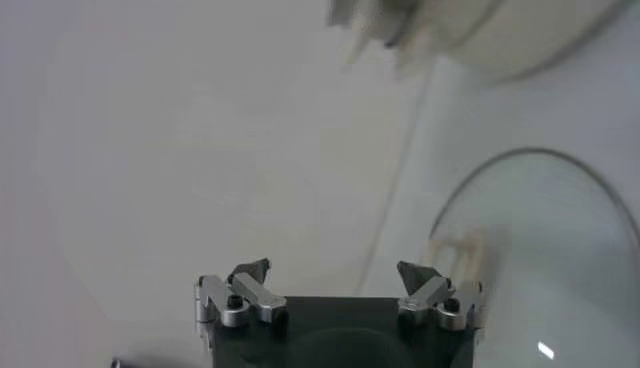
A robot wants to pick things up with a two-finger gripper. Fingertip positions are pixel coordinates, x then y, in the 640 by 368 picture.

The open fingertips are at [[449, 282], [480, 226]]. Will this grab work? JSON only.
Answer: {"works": true}

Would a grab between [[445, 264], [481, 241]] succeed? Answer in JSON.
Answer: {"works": false, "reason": "finger_hits_object"}

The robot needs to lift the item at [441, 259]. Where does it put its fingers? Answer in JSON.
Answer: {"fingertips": [[455, 283], [469, 225]]}

